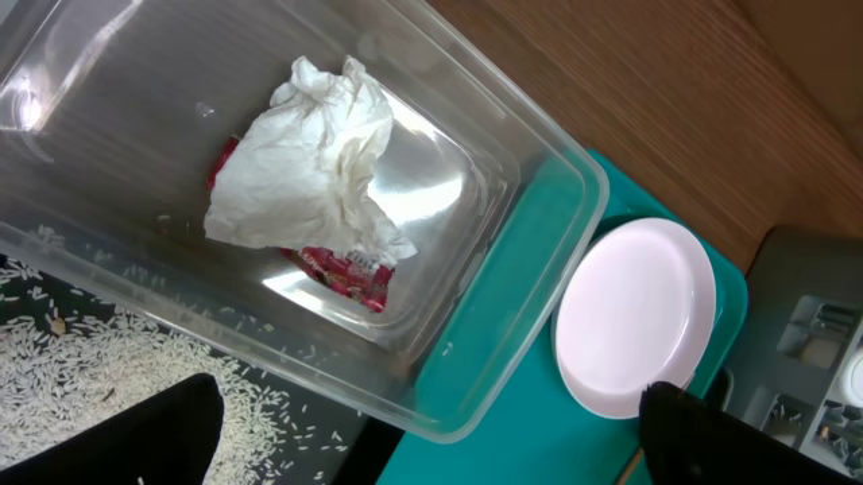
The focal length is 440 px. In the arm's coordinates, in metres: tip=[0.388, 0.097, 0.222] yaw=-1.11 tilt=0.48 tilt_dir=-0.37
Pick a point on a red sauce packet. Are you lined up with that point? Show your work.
Red sauce packet: at (352, 275)
Spot straight below the gripper: (325, 259)
Gap right in the image ≈ 0.017 m
Gap up in the image ≈ -0.012 m
Image right, in the arm's axes = (cos(yaw), sin(yaw)) = (cos(-1.11), sin(-1.11)) = (0.445, -0.896)
Image up, in the arm's axes = (-sin(yaw), cos(yaw)) = (0.896, 0.445)
Move = gap right × image right + gap up × image up = 0.017 × (0.445, -0.896) + (-0.012) × (0.896, 0.445) = (-0.003, -0.021) m
Goal = tip + move = (0.388, 0.097) + (-0.003, -0.021) = (0.385, 0.076) m
Distance to move = √((-0.003)² + (-0.021)²) = 0.021 m
Lined up (within 0.02 m)? 0.021 ≥ 0.02, so no
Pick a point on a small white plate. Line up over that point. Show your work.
Small white plate: at (634, 318)
Spot straight below the gripper: (325, 259)
Gap right in the image ≈ 0.291 m
Gap up in the image ≈ -0.081 m
Image right, in the arm's axes = (cos(yaw), sin(yaw)) = (cos(-1.11), sin(-1.11)) = (0.445, -0.896)
Image up, in the arm's axes = (-sin(yaw), cos(yaw)) = (0.896, 0.445)
Move = gap right × image right + gap up × image up = 0.291 × (0.445, -0.896) + (-0.081) × (0.896, 0.445) = (0.057, -0.297) m
Goal = tip + move = (0.388, 0.097) + (0.057, -0.297) = (0.445, -0.200) m
Distance to move = √(0.057² + (-0.297)²) = 0.302 m
Lined up before moving (within 0.02 m)? 0.302 ≥ 0.02, so no
